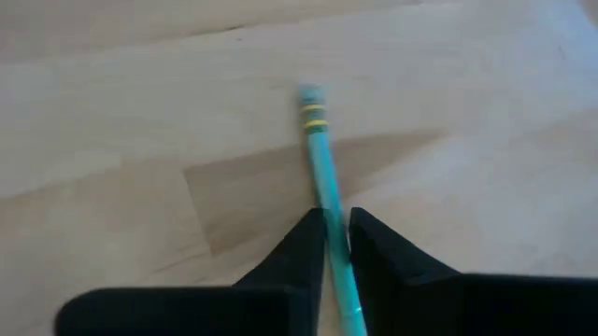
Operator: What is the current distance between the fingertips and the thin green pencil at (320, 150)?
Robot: Roughly 3.0 centimeters
